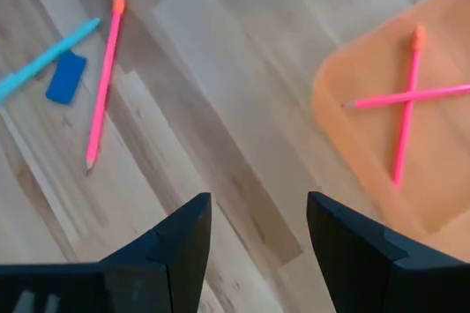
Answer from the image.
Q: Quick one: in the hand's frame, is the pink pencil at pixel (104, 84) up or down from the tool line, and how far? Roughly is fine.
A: 24 mm up
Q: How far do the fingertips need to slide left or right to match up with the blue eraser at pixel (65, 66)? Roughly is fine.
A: 177 mm left
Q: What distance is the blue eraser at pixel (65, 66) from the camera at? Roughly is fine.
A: Roughly 275 mm
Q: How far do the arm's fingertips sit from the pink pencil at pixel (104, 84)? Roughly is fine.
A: Roughly 230 mm
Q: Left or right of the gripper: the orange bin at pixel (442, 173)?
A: Right
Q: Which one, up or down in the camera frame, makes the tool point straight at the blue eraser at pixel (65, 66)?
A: Up
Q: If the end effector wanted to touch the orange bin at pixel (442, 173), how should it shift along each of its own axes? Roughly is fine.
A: 182 mm right, then 54 mm down, then 147 mm forward
